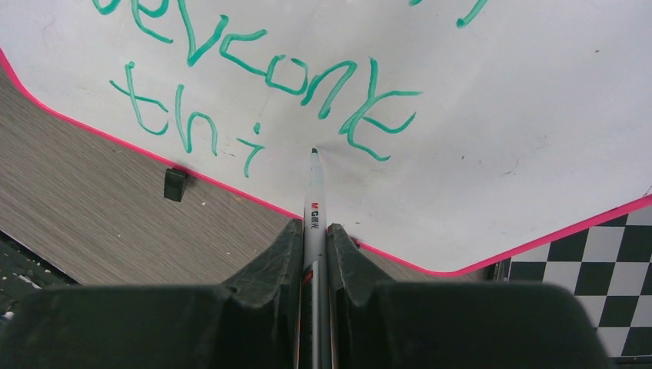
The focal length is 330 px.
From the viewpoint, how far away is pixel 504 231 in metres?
0.21

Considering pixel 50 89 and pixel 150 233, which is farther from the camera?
pixel 150 233

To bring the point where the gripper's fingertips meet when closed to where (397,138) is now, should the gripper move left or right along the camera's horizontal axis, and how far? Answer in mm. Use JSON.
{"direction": "right", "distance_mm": 41}

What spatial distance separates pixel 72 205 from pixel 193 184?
0.10 m

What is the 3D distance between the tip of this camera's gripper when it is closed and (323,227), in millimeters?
9

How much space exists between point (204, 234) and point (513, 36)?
10.27 inches

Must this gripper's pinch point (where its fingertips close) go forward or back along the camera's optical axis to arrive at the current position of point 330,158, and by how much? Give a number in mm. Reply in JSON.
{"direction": "forward", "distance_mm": 45}

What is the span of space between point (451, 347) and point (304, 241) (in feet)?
0.35

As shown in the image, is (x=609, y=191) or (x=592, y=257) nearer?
(x=609, y=191)

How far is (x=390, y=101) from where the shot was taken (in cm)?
15.1

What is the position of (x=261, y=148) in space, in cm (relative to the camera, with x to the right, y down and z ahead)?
(-3.7, -2.5, 20.5)

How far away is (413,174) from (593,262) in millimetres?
254

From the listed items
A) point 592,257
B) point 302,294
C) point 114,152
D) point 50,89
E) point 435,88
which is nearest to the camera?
point 302,294

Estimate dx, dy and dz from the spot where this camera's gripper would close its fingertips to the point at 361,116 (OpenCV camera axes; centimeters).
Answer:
(2.3, -5.3, 1.3)

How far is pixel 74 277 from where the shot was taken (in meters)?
0.29

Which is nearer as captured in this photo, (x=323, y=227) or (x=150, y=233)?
(x=323, y=227)

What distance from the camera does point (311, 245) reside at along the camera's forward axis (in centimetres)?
13.0

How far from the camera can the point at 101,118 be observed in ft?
0.73

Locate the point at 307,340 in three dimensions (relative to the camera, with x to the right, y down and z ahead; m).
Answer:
(-0.004, 0.044, 0.096)

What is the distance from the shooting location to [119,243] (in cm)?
28.5

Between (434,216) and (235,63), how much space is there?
0.484ft

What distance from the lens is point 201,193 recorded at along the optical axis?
0.28m

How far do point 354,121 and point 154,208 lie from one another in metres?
0.20

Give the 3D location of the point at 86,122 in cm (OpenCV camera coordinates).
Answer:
(-16.6, -4.7, 23.2)

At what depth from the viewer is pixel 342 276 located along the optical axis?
0.280 ft

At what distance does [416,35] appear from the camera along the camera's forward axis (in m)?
0.12

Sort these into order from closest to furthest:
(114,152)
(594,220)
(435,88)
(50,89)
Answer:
1. (435,88)
2. (594,220)
3. (50,89)
4. (114,152)
